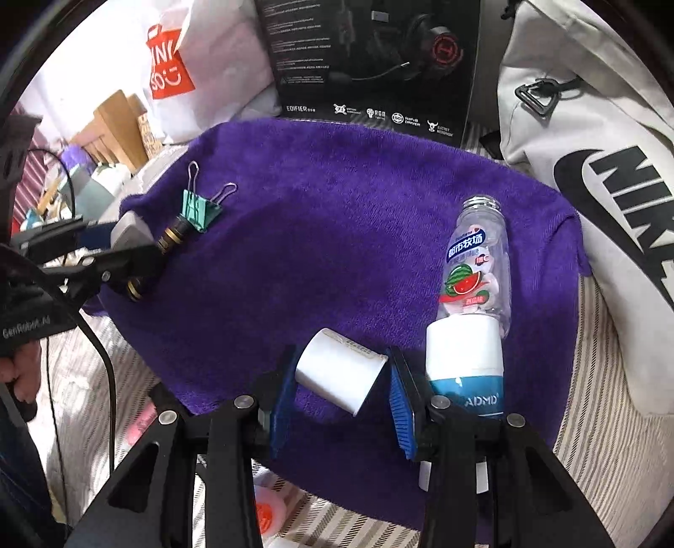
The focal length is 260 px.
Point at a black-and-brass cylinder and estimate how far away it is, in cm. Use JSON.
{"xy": [173, 234], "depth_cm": 17.1}
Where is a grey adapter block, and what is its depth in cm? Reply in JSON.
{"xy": [127, 230], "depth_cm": 11.8}
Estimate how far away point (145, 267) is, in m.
0.12
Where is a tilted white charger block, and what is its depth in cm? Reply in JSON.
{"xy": [341, 371], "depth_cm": 9.9}
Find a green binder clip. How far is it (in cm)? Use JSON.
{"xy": [200, 211], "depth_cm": 17.6}
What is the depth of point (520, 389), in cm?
10.1
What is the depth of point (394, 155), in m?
0.17
